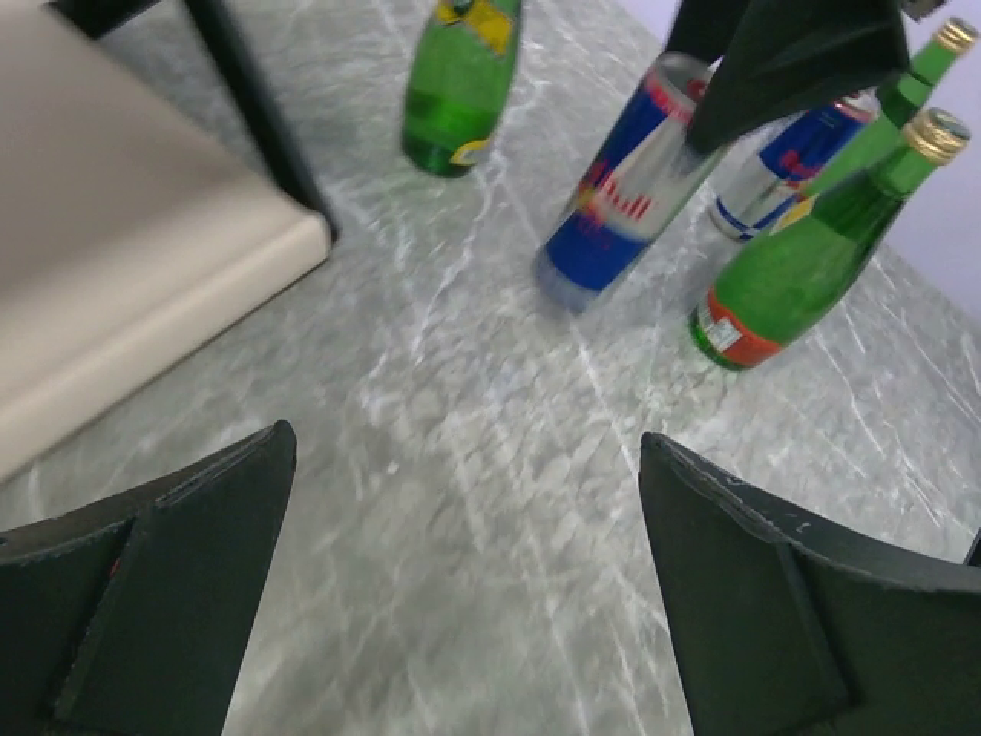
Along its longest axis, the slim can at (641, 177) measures 0.141 m.
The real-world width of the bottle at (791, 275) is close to 0.053 m.
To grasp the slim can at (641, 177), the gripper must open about 0.047 m.
